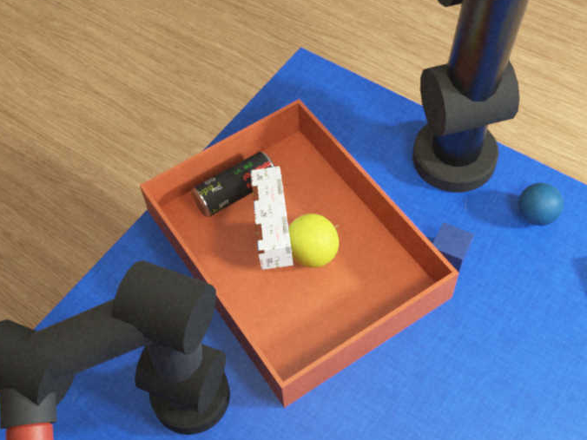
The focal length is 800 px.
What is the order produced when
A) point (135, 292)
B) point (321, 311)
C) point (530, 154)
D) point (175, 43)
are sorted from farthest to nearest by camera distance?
point (175, 43) → point (530, 154) → point (321, 311) → point (135, 292)

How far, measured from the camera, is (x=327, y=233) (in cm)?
117.8

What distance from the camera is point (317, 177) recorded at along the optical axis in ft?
4.342

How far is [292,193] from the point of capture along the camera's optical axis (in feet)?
4.293

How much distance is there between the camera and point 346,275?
1223 mm

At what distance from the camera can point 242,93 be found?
88.06 inches

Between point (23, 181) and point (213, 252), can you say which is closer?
point (213, 252)

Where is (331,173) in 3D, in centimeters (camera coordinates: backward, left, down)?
(-132.7, -6.2, -7.8)

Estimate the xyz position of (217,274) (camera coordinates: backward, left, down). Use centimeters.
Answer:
(-123.1, 11.7, 8.4)

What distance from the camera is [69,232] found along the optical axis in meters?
2.006

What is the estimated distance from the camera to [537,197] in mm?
1215

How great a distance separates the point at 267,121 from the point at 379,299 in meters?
0.344

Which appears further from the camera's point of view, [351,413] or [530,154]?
[530,154]

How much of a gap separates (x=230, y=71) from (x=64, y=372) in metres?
1.491

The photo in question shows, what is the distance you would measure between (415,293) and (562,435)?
27.8cm

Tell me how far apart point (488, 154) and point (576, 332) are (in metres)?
0.312

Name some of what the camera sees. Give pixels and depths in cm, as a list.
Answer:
- block (453, 244): 119.3 cm
- box (271, 219): 116.4 cm
- ball (540, 204): 121.3 cm
- can (228, 185): 126.0 cm

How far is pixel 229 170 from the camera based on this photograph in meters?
1.274
